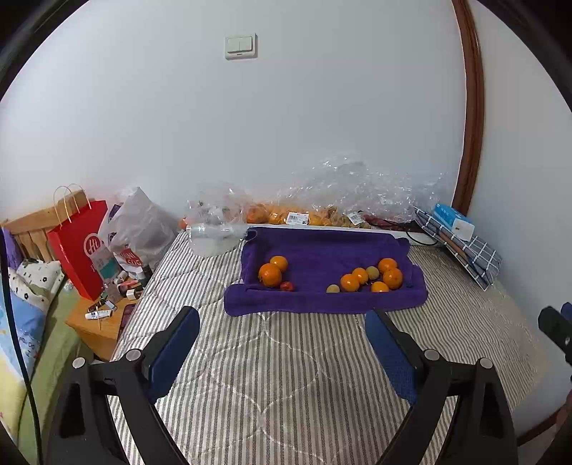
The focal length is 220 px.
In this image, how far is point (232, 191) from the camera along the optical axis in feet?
1.478

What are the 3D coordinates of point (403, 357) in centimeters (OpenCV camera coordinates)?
(4.7, 4.3, 6.9)

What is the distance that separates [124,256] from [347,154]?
2.469ft

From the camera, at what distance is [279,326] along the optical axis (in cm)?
32.9

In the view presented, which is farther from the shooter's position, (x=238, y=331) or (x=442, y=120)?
(x=442, y=120)

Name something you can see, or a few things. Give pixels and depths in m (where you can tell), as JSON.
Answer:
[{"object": "cluttered nightstand", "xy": [104, 315], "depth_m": 0.486}, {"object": "small red fruit", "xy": [286, 286], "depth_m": 0.372}, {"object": "red paper bag", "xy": [80, 246]}, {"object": "purple towel", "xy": [321, 250], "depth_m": 0.494}, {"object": "blue box", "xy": [454, 222], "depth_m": 0.482}]

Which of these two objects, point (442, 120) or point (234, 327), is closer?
point (234, 327)

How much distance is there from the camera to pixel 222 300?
0.371 m

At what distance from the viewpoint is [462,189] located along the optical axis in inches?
23.72

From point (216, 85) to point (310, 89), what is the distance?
261 mm

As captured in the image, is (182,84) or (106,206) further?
(106,206)

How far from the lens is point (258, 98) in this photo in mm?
497

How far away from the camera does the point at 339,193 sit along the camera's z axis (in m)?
0.605

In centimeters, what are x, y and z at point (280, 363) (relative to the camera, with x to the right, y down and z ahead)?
(-0.3, 15.9, 27.3)

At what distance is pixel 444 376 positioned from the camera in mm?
53

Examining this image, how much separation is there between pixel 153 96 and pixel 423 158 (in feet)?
2.890

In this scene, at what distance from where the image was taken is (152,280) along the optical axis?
403 mm

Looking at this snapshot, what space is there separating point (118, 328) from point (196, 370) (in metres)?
0.408
